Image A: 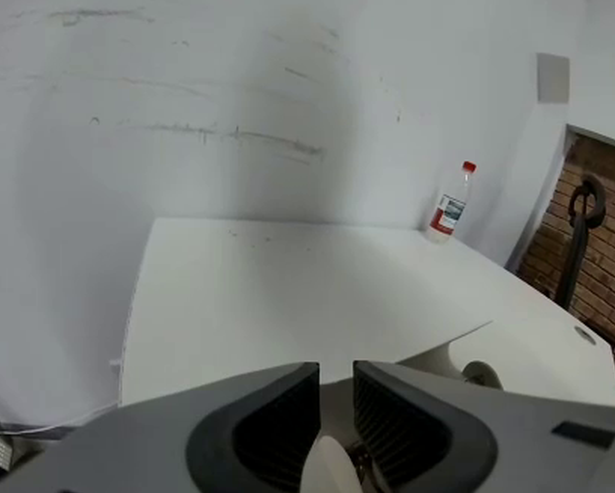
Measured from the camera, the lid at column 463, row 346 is 23.3 cm away.
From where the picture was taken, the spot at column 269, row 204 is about 41.8 cm away.
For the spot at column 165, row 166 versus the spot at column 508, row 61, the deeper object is the spot at column 508, row 61.
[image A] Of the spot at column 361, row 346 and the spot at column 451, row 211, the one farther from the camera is the spot at column 451, row 211.
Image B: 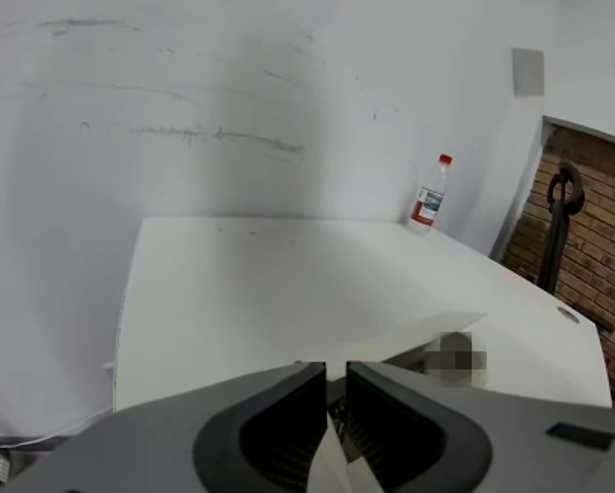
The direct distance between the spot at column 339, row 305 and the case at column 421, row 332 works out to 10.4 cm.
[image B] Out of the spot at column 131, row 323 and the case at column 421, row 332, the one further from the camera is the case at column 421, row 332.
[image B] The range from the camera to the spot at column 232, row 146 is 36.8 cm.
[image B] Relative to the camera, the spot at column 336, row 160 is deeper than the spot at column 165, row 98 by 19.3 cm.
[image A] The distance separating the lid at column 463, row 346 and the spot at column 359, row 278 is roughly 16.9 cm.
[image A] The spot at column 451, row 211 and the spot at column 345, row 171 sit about 30.0 cm from each other.
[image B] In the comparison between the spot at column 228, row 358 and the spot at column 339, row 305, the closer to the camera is the spot at column 228, row 358.
